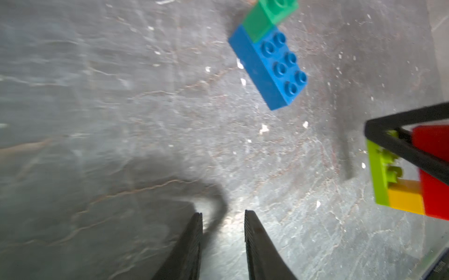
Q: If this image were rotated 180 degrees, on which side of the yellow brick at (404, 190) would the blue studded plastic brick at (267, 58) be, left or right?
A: right
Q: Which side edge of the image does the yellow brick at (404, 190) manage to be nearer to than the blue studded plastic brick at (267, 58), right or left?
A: right
